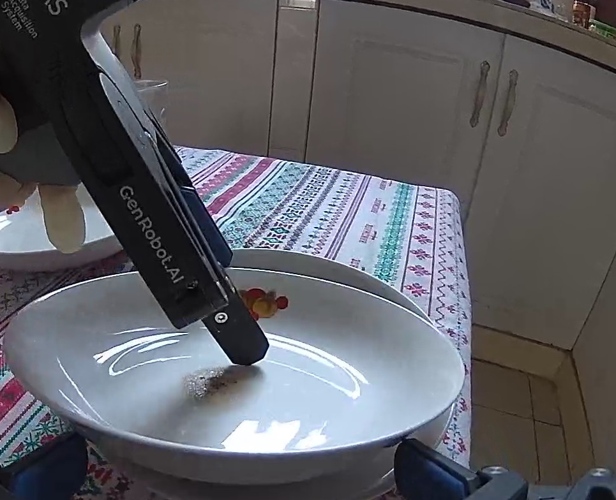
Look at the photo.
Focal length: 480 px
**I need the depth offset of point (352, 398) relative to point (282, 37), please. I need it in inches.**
-31.2 inches

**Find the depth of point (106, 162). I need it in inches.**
5.0 inches

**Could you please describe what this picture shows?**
A black handheld gripper tool reaches into a white dish with a small dark speckled patch in it, on a table with a colourful patterned cloth in front of pale cabinets.

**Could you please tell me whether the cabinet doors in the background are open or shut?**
They are shut.

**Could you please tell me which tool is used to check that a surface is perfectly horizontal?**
A spirit level.

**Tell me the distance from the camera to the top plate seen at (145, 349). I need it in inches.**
6.8 inches

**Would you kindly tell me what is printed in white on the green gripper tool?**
The tool is black, and it reads "GenRobot.AI".

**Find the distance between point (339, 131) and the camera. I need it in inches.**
40.1 inches

